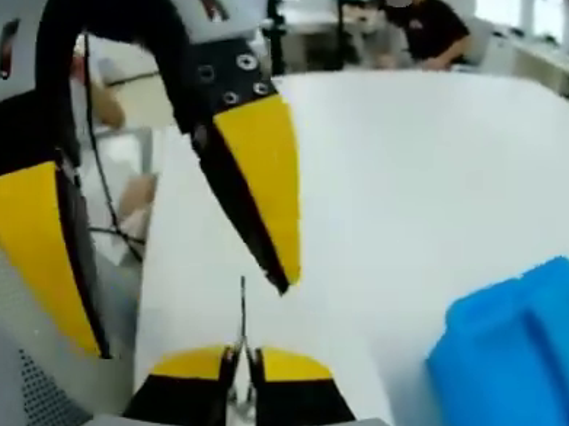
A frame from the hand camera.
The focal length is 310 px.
Operator: Is the distance from the camera to pixel (213, 403) greater than the distance to pixel (130, 310)? True or false?
Robot: False
Operator: Compute the depth of pixel (319, 423) in camera coordinates.
Robot: The camera is 0.060 meters from pixel (319, 423).
Operator: Pixel (383, 45) and pixel (422, 404): which one is nearer to the camera?
Robot: It looks like pixel (422, 404) is nearer.
Operator: Give me the range from the camera to pixel (251, 51).
Robot: About 0.081 meters.
Operator: Estimate the real-world distance between pixel (213, 403) and pixel (319, 423).
Robot: 0.027 meters
Operator: Say whether pixel (453, 290) is located less than 0.13 meters from the camera that shot this. True or false?
Robot: False
